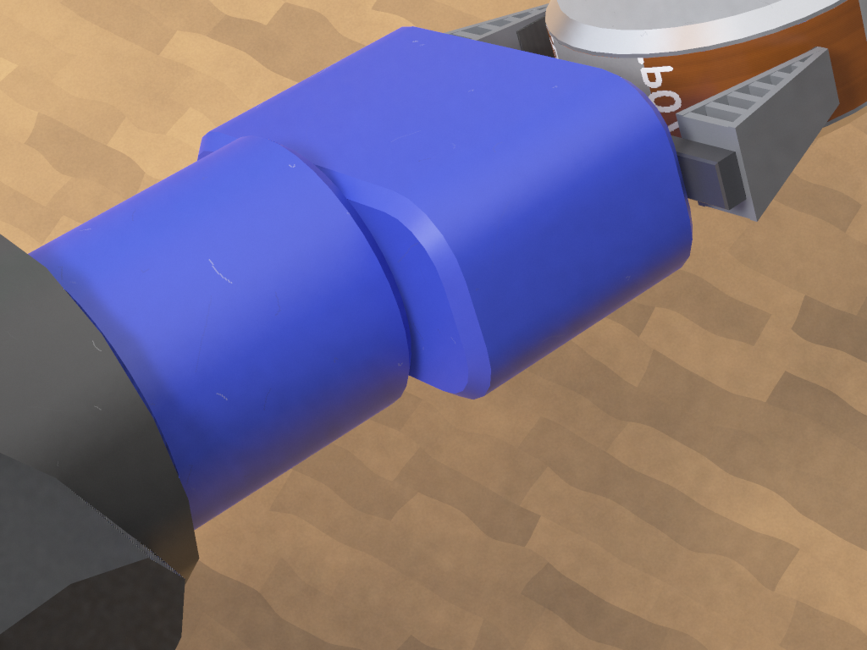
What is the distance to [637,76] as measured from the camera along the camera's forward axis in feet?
1.561

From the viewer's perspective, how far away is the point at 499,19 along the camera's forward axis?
0.530 m

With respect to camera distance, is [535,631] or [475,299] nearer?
[475,299]

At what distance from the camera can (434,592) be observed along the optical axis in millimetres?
599

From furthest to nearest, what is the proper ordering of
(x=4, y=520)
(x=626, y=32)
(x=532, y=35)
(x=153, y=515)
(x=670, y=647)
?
(x=670, y=647) > (x=532, y=35) > (x=626, y=32) > (x=153, y=515) > (x=4, y=520)

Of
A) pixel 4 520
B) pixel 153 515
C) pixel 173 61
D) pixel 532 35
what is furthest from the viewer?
pixel 173 61

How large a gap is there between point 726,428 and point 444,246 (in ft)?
0.755

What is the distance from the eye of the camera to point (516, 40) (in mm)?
525

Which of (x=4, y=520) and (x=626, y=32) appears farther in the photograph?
(x=626, y=32)

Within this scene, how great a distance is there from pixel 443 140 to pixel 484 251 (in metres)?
0.031

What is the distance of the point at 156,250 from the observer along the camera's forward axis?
1.355ft

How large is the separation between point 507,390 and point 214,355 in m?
0.229

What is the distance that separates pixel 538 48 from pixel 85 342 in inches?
7.12

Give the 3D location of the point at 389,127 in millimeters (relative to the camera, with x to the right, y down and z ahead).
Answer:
(-9, -42, 446)

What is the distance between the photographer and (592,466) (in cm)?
61.5

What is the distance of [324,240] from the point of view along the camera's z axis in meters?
0.421

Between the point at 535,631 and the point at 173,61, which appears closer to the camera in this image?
the point at 535,631

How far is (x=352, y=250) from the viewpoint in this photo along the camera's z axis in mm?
422

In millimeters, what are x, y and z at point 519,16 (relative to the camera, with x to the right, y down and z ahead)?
(22, -78, 531)

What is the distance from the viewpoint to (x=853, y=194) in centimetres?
65.5

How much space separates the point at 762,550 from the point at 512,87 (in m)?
0.209

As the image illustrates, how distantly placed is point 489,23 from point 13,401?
19.4 centimetres

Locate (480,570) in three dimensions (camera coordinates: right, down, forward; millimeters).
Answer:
(13, 70, 602)
